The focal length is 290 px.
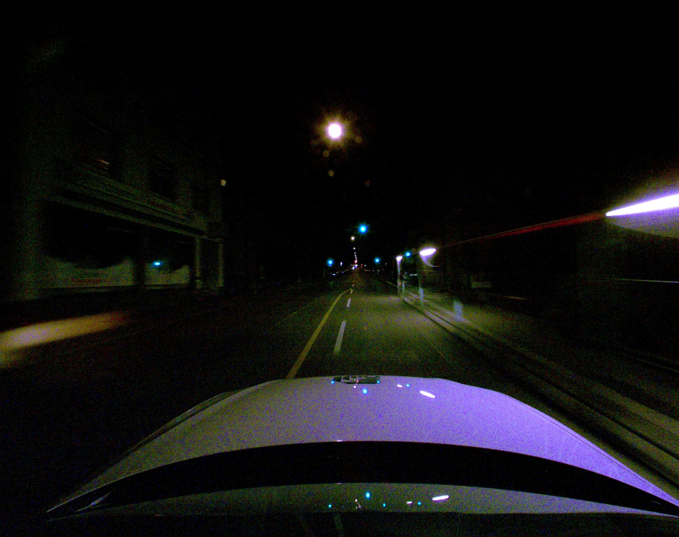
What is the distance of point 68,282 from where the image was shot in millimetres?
8695

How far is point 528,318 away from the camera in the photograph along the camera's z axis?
7.48 m

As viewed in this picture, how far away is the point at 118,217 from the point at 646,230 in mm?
25468

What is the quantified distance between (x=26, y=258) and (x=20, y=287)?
0.71 meters

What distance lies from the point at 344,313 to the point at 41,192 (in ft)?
29.0

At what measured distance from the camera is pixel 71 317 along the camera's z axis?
858cm

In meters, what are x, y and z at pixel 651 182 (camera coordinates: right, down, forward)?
(23.93, -6.44, 20.92)

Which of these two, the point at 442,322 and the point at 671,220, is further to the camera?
the point at 671,220

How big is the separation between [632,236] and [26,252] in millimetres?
25628

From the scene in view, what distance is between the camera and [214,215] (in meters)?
17.0

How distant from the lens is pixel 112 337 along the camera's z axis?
24.3 feet

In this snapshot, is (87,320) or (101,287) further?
(101,287)

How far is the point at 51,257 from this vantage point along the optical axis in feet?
26.9

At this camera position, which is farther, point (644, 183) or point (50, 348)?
point (644, 183)

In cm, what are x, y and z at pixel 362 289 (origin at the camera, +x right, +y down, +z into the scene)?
(166, 146, 2004)

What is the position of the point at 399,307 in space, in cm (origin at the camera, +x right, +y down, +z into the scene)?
(228, 146, 1068)

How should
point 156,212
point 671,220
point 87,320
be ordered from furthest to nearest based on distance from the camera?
point 671,220 → point 156,212 → point 87,320

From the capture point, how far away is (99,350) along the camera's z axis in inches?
252

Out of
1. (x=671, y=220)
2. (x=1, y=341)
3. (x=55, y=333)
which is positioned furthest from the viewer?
(x=671, y=220)

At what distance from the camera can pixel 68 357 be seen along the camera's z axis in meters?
6.01

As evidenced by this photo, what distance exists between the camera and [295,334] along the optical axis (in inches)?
273

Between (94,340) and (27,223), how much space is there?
133 inches

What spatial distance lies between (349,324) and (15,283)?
8085 mm
